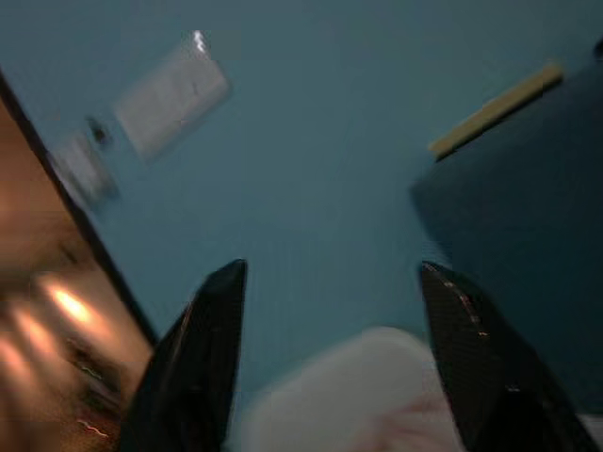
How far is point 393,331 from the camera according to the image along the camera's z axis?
1.580ft

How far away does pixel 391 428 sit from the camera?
0.42m

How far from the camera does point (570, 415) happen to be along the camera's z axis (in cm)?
6.2

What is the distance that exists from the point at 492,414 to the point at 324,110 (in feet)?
1.55

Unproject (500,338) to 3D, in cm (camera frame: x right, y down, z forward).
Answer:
(3.9, 2.3, 7.4)

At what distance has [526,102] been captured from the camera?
40.0 centimetres

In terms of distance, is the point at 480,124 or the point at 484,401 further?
the point at 480,124

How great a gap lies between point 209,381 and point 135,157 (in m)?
0.56

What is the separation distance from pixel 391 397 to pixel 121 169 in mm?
491

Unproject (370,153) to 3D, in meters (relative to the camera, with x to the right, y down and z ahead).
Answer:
(0.088, -0.087, 0.496)

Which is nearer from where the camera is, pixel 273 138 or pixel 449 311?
pixel 449 311

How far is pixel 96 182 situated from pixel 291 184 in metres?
0.31

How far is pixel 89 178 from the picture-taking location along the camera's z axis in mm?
586

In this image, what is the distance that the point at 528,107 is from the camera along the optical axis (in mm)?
374

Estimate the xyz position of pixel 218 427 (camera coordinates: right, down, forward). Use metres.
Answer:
(-0.017, 0.042, 0.076)

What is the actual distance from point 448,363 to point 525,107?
1.310 feet

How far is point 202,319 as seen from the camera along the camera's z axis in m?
0.08

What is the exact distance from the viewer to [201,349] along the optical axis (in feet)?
0.24

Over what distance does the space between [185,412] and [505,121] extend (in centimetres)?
41.0

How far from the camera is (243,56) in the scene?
0.53m

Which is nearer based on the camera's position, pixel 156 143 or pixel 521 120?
pixel 521 120

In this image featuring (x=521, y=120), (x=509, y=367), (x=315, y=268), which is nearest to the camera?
(x=509, y=367)

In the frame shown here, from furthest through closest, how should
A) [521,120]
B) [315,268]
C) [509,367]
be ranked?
1. [315,268]
2. [521,120]
3. [509,367]
